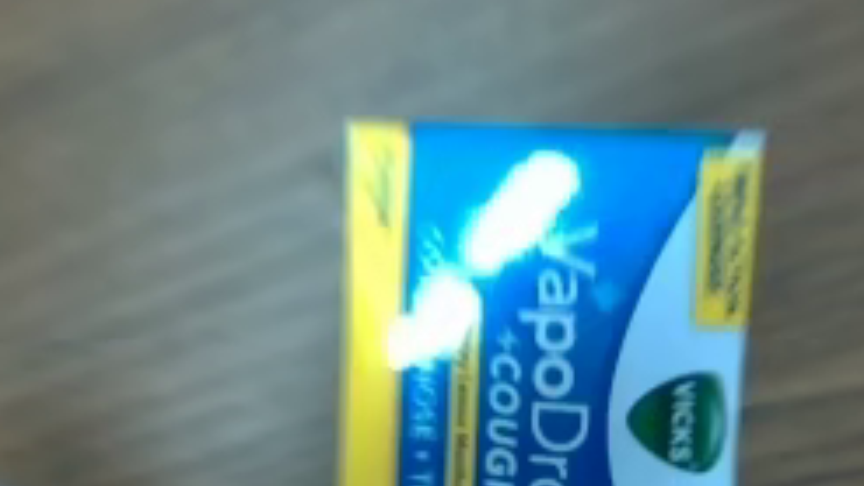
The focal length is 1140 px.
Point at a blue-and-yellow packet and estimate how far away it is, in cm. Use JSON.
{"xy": [547, 239], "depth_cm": 22.4}
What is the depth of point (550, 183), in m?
0.223
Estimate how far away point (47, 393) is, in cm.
27.3
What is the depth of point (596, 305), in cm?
22.2
